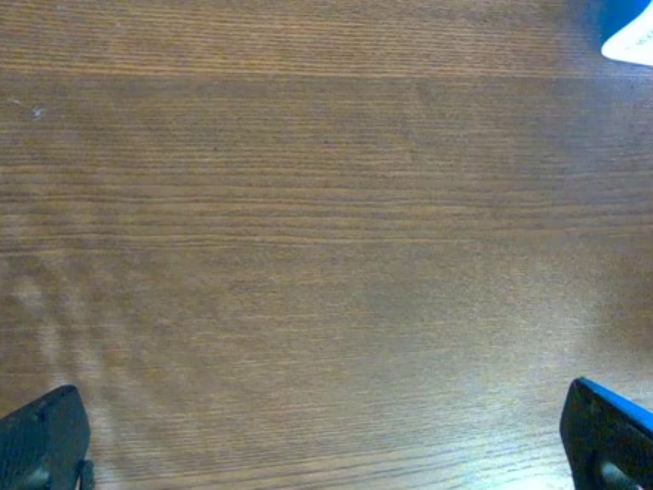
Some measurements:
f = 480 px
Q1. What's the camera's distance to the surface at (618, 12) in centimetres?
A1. The camera is 30.6 cm from the surface at (618, 12).

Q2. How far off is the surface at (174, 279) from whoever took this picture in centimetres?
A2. 29.5 cm from the camera.

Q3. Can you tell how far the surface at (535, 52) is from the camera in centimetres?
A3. Looks like 31.3 cm.

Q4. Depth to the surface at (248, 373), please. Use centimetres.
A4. That's 30.4 cm.

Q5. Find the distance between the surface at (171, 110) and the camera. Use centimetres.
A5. About 28.9 cm from the camera.

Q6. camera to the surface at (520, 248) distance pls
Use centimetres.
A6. Approximately 32.0 cm.

